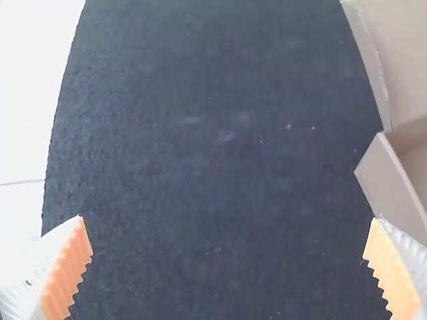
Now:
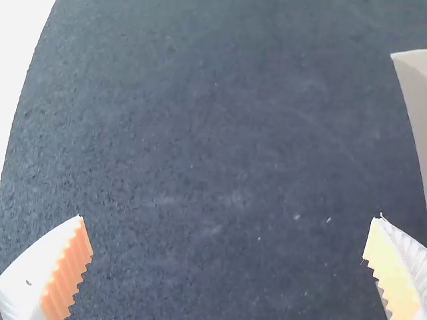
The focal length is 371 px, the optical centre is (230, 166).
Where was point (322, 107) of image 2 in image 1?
[304, 58]
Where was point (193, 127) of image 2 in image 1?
[210, 72]
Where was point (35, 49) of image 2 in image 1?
[77, 26]
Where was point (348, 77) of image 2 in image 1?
[324, 38]
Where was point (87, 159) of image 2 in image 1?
[130, 97]
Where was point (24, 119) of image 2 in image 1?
[74, 75]
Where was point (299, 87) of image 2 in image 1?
[286, 45]
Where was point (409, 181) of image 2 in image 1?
[374, 107]
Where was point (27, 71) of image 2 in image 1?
[72, 43]
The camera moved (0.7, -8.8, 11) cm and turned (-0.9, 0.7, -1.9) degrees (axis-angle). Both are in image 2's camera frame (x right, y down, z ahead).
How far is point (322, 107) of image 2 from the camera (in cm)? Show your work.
In image 1: (304, 58)
Lens distortion: too large to triangulate
Estimated depth ~ 34.2 cm
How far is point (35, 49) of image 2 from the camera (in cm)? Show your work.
In image 1: (77, 26)
Lens distortion: too large to triangulate
Estimated depth ~ 38.4 cm
